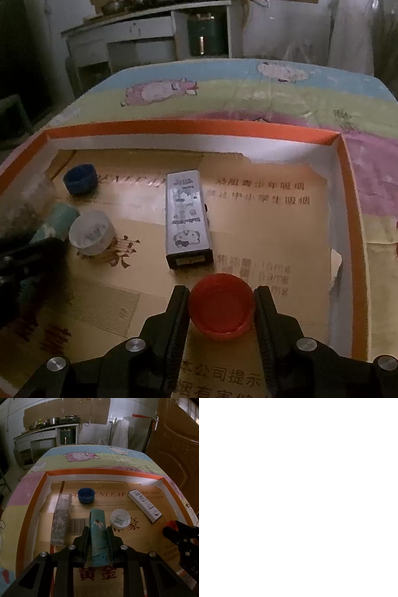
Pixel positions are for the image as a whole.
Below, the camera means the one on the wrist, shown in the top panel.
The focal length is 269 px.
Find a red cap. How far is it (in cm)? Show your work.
Location: (221, 311)
Endpoints: (221, 272), (221, 341)
Size in pixels = 341 − 272 = 69 px
Physical size ≈ 3.1 cm
Distance = focal length × physical size / size in pixels = 269 × 3.1 / 69 = 12.1 cm
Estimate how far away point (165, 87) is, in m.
0.36
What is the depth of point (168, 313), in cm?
9.6
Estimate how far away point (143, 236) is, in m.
0.17
